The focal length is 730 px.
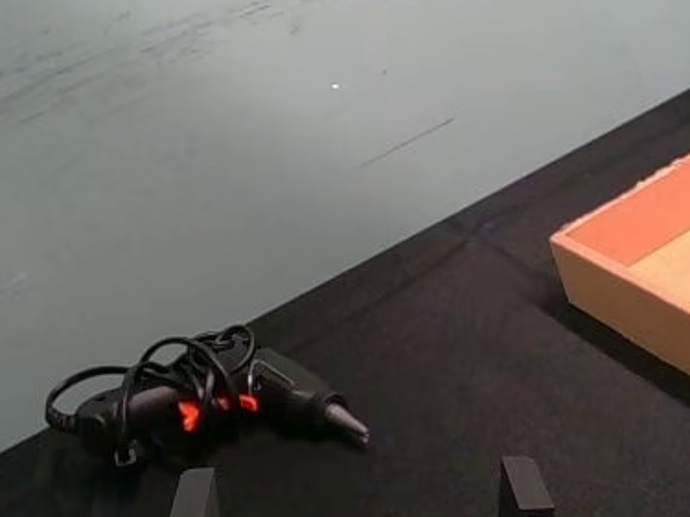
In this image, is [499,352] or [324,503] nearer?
[324,503]

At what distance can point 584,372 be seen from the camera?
329 millimetres

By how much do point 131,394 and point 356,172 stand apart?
1.430ft

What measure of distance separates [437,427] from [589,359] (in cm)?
7.6

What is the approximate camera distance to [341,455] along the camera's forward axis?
340 mm

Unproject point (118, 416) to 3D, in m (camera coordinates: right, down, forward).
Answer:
(-0.110, 0.077, 0.357)

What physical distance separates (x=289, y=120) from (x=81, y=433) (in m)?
0.424

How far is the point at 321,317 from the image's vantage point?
0.444 m

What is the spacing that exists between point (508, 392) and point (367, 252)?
1.527 ft

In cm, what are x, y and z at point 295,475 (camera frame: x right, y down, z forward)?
(-2.3, 9.9, 33.9)

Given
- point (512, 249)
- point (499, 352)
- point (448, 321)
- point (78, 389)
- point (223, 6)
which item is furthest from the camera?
point (78, 389)

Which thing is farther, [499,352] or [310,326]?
[310,326]

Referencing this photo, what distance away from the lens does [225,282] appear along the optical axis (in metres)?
0.755

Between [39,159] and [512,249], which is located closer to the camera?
[512,249]

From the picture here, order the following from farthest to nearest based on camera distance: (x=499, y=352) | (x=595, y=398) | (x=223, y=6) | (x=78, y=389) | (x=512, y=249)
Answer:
1. (x=78, y=389)
2. (x=223, y=6)
3. (x=512, y=249)
4. (x=499, y=352)
5. (x=595, y=398)

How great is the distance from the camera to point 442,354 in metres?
0.374

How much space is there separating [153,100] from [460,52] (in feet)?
1.034

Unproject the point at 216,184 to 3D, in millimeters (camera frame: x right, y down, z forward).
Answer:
(-127, -73, 711)

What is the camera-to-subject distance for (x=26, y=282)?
69.1 cm

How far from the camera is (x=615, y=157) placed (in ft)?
1.563

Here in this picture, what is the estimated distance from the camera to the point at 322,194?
75.2 cm

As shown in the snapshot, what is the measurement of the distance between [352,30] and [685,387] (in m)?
0.500

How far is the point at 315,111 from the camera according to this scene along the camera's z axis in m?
0.715
